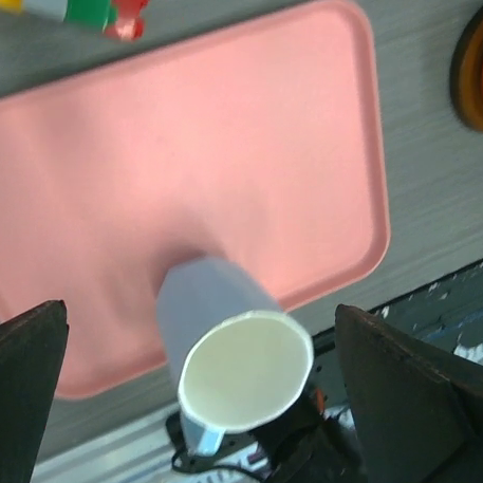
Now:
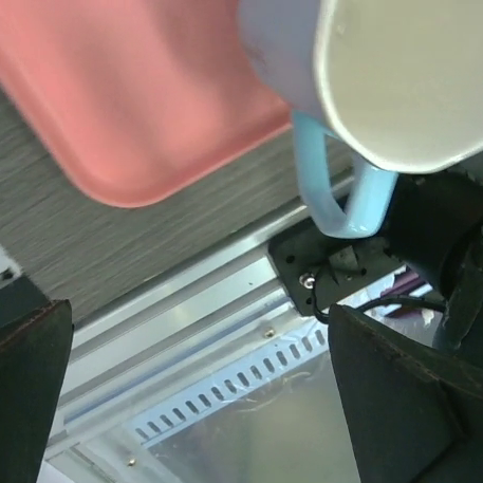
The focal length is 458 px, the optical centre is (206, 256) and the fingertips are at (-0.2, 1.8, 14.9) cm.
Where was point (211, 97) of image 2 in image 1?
[135, 332]
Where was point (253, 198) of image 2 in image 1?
[159, 390]
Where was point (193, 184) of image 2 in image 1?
[118, 381]
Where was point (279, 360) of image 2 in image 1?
out of view
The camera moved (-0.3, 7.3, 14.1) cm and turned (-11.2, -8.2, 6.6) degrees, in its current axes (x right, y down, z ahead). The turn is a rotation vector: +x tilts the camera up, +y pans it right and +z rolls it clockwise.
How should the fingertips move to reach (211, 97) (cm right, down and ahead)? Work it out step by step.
In image 1: (135, 332)
Lens distortion: small
Without the rotation = (135, 332) rotated by (11.2, 8.2, -6.6) degrees = (206, 245)
Disparity in y = 245 - 97 = 148 px
Pixels from centre = 245 - 256 = -11 px
Depth = (focal length · move down - pixels from centre · move ahead) / disparity = (458 · 7.3 - (-11) · 14.1) / 148 = (3343.4 - (-155.1)) / 148 = 3498.5 / 148 = 23.6 cm
Right of the camera = (x - centre x) · depth / focal length = (211 - 206) · 23.6 / 458 = 0.3 cm
Down from the camera = (y - centre y) · depth / focal length = (97 - 256) · 23.6 / 458 = -8.2 cm
From the fingertips = (right, down, depth) - fingertips = (0.3, -8.2, 23.6) - (-0.2, 1.8, 14.9) = (0.5, -10.0, 8.7) cm
Between the fingers? no
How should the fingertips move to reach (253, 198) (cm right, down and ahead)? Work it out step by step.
In image 1: (159, 390)
Lens distortion: small
Without the rotation = (159, 390) rotated by (11.2, 8.2, -6.6) degrees = (235, 297)
Disparity in y = 297 - 198 = 99 px
Pixels from centre = 297 - 256 = 41 px
Depth = (focal length · move down - pixels from centre · move ahead) / disparity = (458 · 7.3 - 41 · 14.1) / 99 = (3343.4 - 578.1) / 99 = 2765.3 / 99 = 27.9 cm
Right of the camera = (x - centre x) · depth / focal length = (253 - 206) · 27.9 / 458 = 2.9 cm
Down from the camera = (y - centre y) · depth / focal length = (198 - 256) · 27.9 / 458 = -3.5 cm
From the fingertips = (right, down, depth) - fingertips = (2.9, -3.5, 27.9) - (-0.2, 1.8, 14.9) = (3.1, -5.3, 13.0) cm
Between the fingers? no
